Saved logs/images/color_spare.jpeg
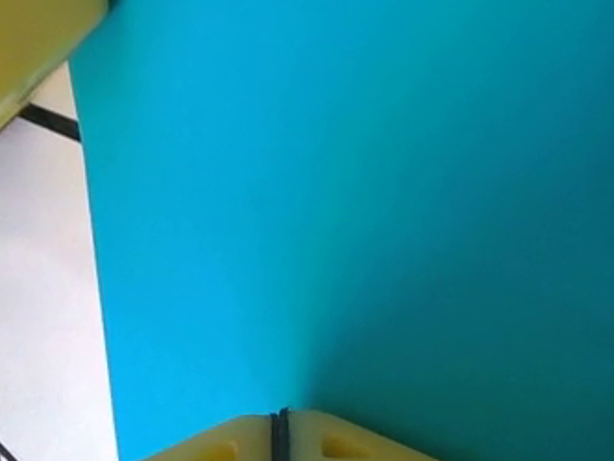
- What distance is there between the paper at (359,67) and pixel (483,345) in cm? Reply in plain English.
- It comes to 3.3 cm.
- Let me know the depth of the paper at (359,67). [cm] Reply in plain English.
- Somewhere near 8.1 cm.
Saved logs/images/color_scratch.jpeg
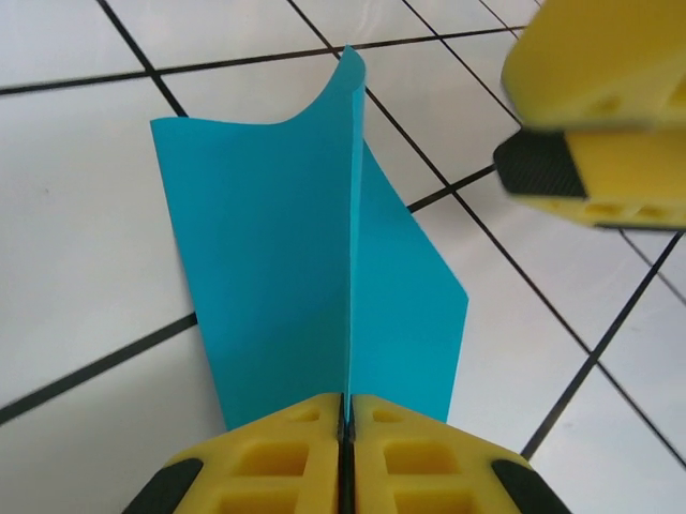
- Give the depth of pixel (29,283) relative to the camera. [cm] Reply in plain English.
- Maybe 11.4 cm.
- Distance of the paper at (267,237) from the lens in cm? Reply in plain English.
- The camera is 14.8 cm from the paper at (267,237).
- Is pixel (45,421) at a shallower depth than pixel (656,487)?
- yes
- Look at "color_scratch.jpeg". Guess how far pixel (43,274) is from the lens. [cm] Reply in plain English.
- 11.7 cm, roughly.
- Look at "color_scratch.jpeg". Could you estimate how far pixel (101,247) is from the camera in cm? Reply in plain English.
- The depth is 12.7 cm.
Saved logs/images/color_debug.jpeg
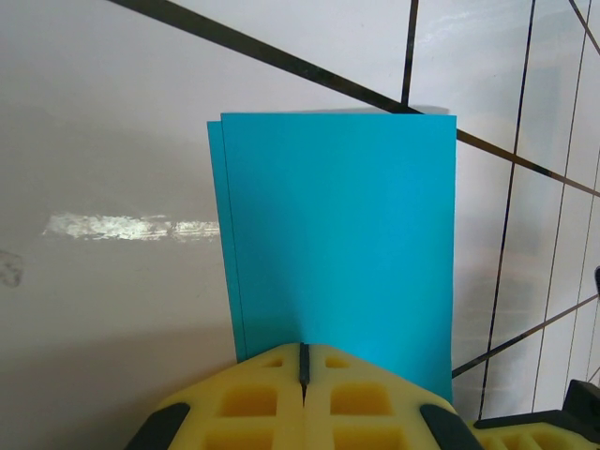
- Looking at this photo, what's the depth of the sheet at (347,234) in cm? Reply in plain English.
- I'd estimate 10.2 cm.
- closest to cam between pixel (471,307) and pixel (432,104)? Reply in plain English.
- The closer one is pixel (432,104).
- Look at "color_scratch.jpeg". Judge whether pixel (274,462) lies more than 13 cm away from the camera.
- no
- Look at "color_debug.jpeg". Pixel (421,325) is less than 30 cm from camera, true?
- yes
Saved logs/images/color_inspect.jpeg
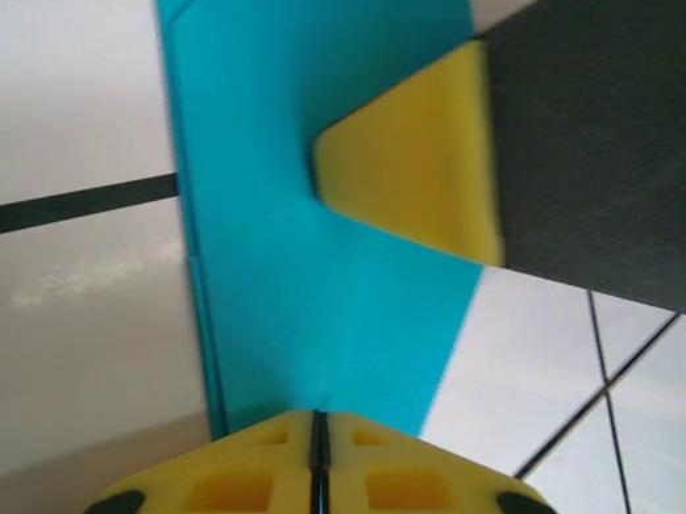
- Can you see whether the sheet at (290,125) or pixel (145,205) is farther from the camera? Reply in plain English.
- The sheet at (290,125), I'd say.
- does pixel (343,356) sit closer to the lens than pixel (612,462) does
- yes
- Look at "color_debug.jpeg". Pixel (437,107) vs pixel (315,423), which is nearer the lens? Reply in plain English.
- Pixel (315,423) is closer to the camera.
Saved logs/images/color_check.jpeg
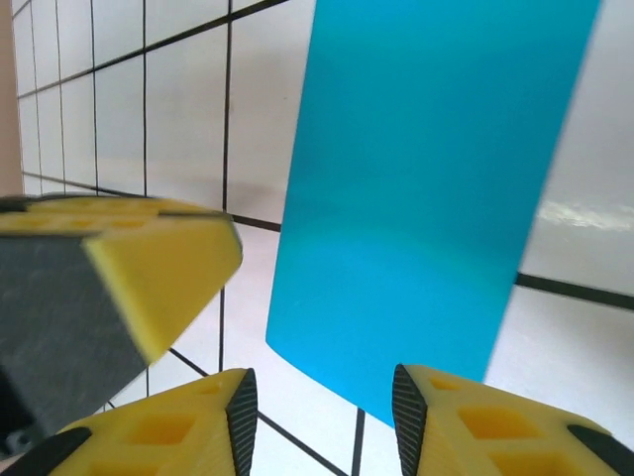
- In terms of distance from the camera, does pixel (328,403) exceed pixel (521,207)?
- yes
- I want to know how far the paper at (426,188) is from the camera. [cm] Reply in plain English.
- I'd estimate 13.0 cm.
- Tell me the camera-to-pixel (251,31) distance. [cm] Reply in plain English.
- Pixel (251,31) sits about 18.4 cm away.
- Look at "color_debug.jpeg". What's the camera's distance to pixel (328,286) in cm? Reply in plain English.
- About 10.0 cm.
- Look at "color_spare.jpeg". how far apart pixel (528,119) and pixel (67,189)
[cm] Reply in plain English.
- They're about 9.4 cm apart.
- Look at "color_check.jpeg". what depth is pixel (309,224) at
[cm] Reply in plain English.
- Somewhere near 16.9 cm.
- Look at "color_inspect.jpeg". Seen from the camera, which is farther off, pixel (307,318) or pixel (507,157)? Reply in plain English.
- Pixel (307,318) sits farther back.
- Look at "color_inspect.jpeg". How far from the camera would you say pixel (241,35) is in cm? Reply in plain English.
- Pixel (241,35) sits about 9.8 cm away.
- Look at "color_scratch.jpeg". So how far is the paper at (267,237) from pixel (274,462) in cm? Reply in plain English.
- Somewhere around 8.8 cm.
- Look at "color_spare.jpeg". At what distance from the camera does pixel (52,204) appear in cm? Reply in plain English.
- That's 14.2 cm.
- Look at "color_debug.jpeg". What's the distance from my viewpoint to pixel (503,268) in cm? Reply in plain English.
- Close to 19.0 cm.
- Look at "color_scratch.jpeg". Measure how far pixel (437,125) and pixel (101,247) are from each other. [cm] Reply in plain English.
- They're about 17.8 cm apart.
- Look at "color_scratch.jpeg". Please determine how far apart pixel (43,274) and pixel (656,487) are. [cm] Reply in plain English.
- Somewhere around 22.8 cm.
